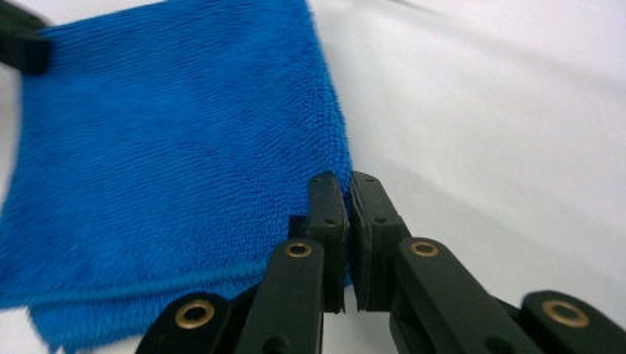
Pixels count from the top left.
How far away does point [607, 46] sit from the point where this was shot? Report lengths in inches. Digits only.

5.5

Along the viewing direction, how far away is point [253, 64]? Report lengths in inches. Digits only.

6.5

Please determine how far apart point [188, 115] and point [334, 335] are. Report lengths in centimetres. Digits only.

12.2

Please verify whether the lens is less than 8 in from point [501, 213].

yep

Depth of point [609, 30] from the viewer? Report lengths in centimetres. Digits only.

14.3

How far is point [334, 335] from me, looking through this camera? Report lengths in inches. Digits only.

4.4

